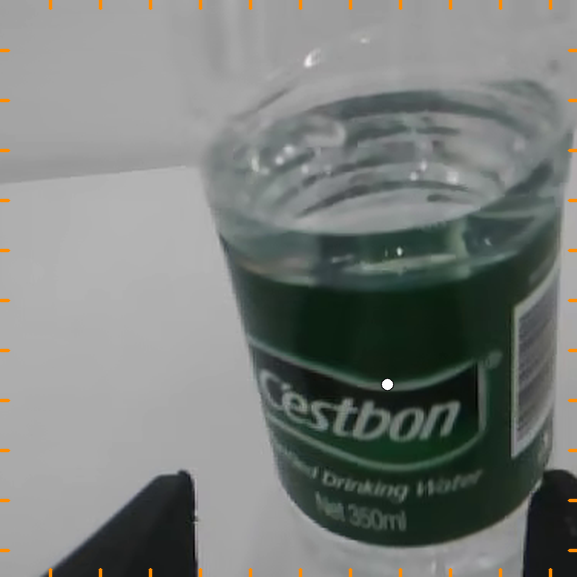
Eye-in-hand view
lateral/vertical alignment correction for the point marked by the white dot right 0.5 centimetres, then up 2.0 centimetres
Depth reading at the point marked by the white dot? approx. 11.4 centimetres
